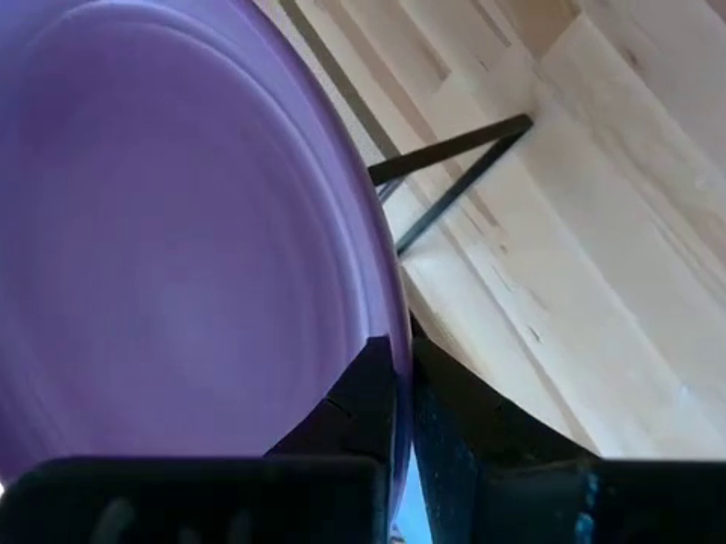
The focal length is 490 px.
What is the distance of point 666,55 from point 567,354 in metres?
0.212

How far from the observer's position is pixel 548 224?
1.161ft

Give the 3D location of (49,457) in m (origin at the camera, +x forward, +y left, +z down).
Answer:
(0.180, 0.117, 0.069)

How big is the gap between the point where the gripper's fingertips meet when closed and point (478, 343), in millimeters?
344

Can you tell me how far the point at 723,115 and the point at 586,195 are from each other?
0.086 m

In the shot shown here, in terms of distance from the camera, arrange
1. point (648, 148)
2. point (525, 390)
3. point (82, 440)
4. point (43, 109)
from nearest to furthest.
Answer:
point (43, 109), point (82, 440), point (648, 148), point (525, 390)

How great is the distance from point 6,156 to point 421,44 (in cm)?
31.0

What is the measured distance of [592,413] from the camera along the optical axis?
37.5 cm

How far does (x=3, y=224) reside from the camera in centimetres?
17.2

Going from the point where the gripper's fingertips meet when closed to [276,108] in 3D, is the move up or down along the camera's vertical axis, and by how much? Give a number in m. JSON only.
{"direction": "up", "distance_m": 0.057}

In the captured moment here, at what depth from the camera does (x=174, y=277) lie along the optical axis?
5.84 inches

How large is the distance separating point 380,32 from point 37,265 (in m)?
0.336

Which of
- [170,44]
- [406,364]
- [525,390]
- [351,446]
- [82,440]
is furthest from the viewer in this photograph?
[525,390]

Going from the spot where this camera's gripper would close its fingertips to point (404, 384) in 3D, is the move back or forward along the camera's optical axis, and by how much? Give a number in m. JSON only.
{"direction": "back", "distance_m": 0.020}

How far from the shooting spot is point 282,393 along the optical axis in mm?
136

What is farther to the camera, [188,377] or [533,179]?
[533,179]

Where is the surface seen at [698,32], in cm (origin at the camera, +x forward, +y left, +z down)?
(25.8, -17.7, -12.7)

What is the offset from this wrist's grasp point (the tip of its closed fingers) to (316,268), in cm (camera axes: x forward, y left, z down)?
(1.1, 2.1, -2.1)

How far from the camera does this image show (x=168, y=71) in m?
0.125

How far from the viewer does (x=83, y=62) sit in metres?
0.137

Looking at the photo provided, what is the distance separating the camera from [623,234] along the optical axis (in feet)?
1.040

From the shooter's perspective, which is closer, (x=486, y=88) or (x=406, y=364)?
(x=406, y=364)

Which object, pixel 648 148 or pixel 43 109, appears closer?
pixel 43 109

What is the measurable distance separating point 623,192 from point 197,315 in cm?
27.7

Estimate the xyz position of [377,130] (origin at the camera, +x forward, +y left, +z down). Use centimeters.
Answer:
(44.9, -1.3, -12.9)

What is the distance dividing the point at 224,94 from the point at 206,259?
0.047 meters

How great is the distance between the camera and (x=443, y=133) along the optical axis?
396mm
